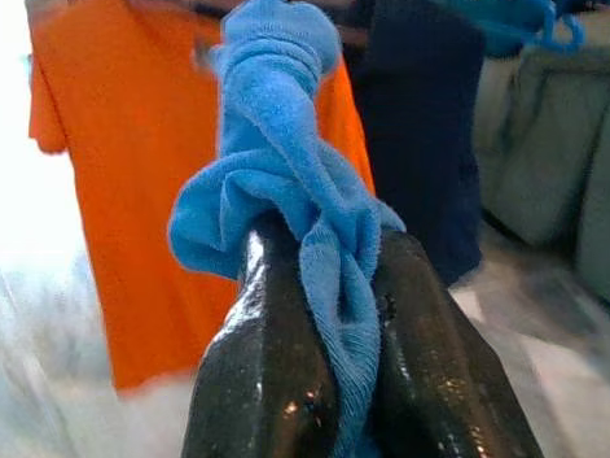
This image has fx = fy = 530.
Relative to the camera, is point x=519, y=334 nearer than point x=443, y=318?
No.
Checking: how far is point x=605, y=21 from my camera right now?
890mm.
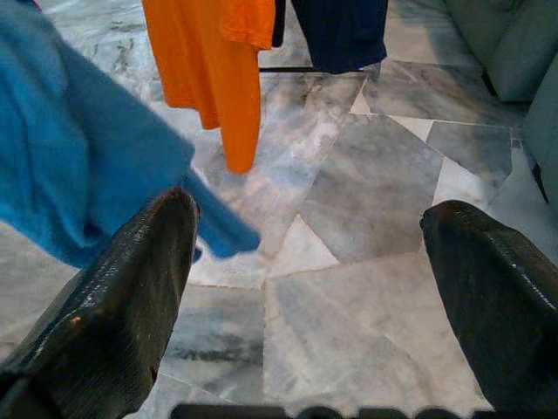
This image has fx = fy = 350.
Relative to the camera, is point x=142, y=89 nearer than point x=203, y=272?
No.
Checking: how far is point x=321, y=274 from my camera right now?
752mm.
